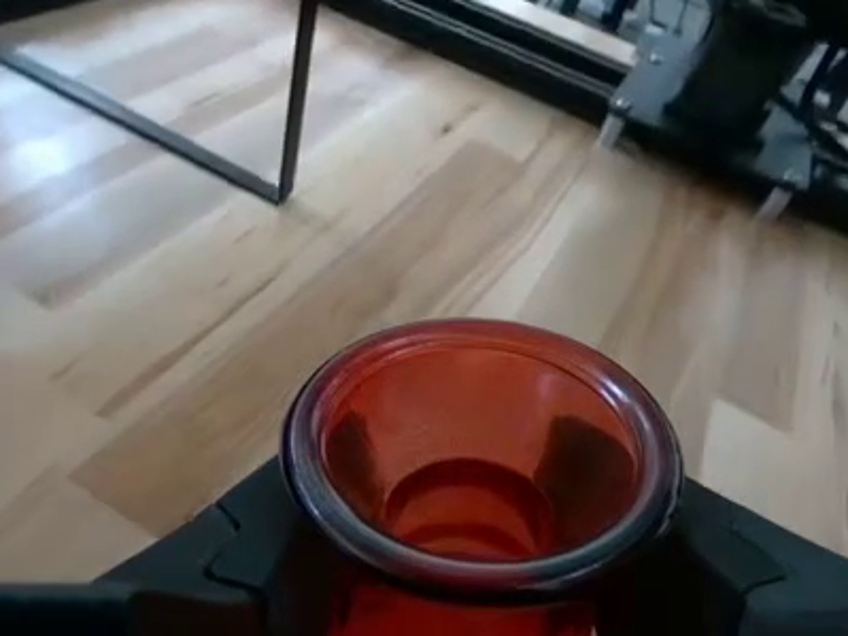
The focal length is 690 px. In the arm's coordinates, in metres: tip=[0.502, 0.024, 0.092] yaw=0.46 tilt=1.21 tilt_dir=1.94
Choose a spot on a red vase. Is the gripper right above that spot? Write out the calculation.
Red vase: at (485, 456)
Going straight down, the gripper lands at: (465, 451)
Gap right in the image ~ 0.000 m
Gap up in the image ~ -0.009 m
Image right, in the arm's axes = (cos(yaw), sin(yaw)) = (cos(0.46), sin(0.46)) = (0.896, 0.444)
Image up, in the arm's axes = (-sin(yaw), cos(yaw)) = (-0.444, 0.896)
Move = gap right * image right + gap up * image up = 0.000 * (0.896, 0.444) + (-0.009) * (-0.444, 0.896) = (0.004, -0.008) m
Goal = tip + move = (0.502, 0.024) + (0.004, -0.008) = (0.506, 0.016) m
Length of the move = sqrt(0.004**2 + (-0.008)**2) = 0.009 m
Lined up (within 0.02 m)? 0.009 < 0.02, so yes
